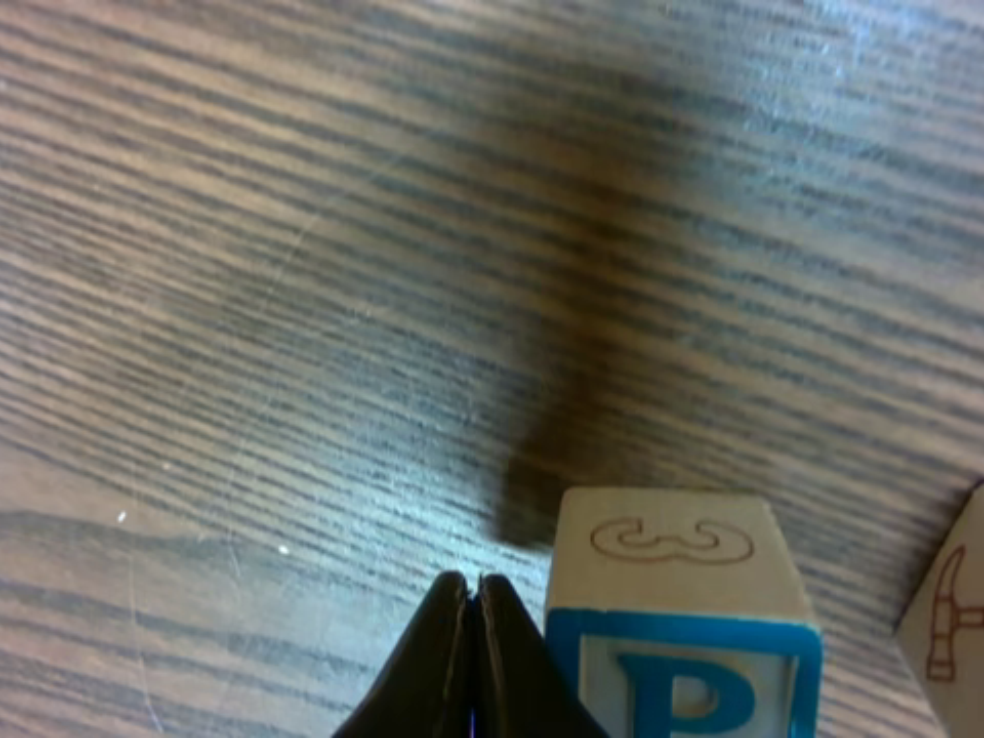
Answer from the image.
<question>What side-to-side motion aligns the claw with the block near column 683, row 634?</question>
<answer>right by 2.5 centimeters</answer>
